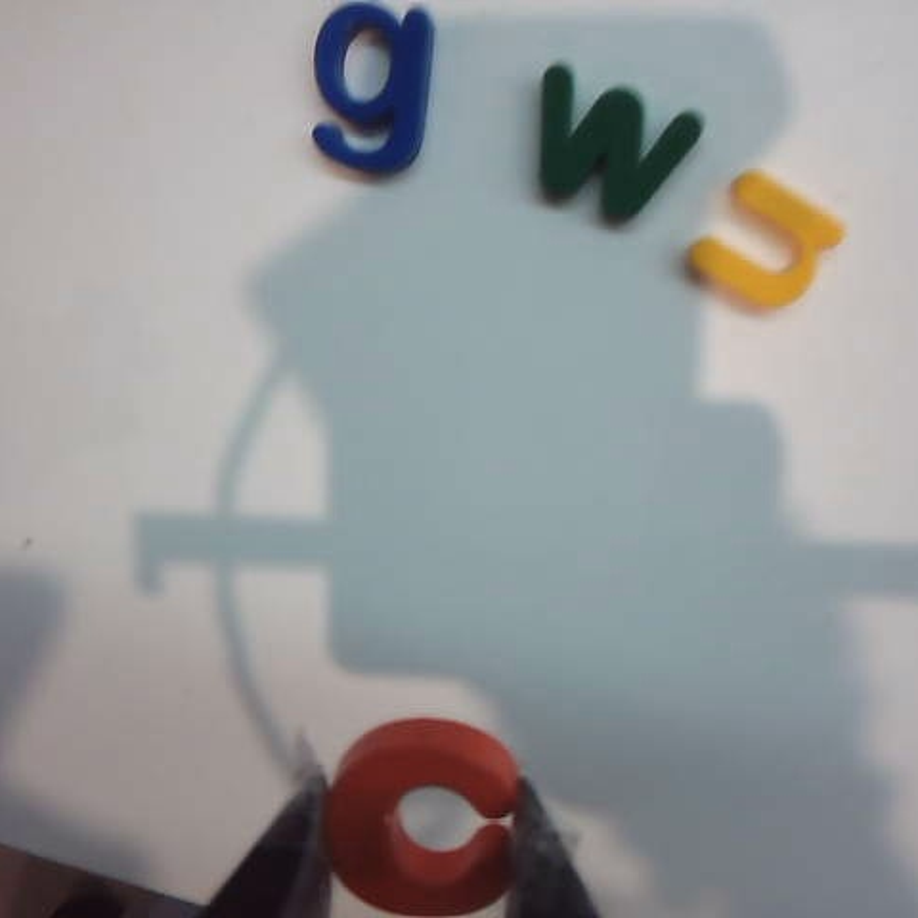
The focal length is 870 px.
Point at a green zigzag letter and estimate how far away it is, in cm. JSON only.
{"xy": [607, 142], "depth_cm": 17.1}
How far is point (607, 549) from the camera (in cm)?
19.0
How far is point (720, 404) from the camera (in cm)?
18.2
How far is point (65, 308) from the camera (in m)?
0.192
